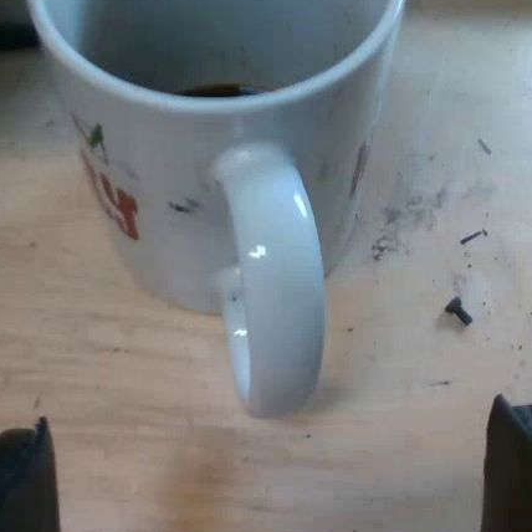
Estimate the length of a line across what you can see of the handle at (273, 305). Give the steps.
True size: about 6.4 cm
Opposite edges: (266, 144), (278, 415)
Size in the image = sqrt((278 - 266)^2 + (415 - 144)^2) = 271 px
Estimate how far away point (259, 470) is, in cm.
21.1
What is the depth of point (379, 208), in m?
0.25
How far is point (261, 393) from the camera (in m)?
0.17
